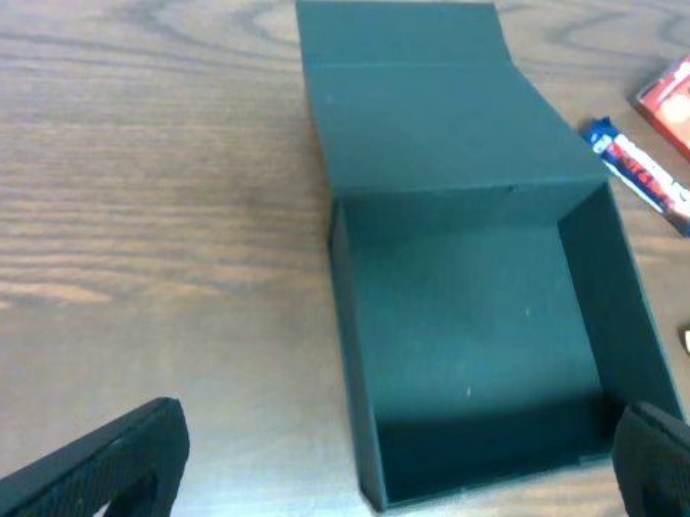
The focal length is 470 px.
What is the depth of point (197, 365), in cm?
31.7
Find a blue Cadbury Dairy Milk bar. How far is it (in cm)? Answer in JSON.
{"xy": [634, 167], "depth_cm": 41.1}
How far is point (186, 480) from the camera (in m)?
0.294
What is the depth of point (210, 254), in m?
0.343
